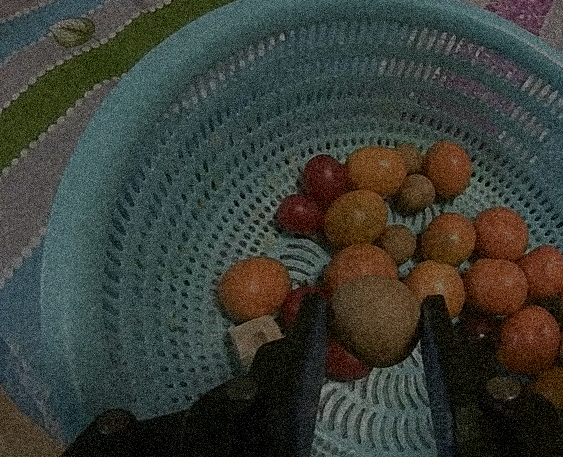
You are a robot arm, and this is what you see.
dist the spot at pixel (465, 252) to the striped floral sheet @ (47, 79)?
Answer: It's about 32.4 cm.
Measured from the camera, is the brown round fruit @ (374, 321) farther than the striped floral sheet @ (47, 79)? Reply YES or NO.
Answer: NO
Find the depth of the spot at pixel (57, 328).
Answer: It's about 13.1 cm away.
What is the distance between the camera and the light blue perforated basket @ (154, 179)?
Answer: 19.4 cm from the camera.
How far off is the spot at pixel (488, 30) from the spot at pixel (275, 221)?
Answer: ~18.4 cm
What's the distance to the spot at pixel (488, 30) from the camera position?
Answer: The spot at pixel (488, 30) sits about 23.3 cm away.
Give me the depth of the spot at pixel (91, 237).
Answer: Somewhere near 15.1 cm.
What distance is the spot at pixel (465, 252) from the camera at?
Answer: Maybe 25.6 cm.
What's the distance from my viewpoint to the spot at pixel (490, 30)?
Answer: 23.4 cm, roughly.
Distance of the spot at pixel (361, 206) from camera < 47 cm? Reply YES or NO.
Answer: YES
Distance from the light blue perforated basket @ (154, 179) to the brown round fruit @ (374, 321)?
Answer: Around 12.8 cm.
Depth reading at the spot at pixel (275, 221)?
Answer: I'd say 27.4 cm.
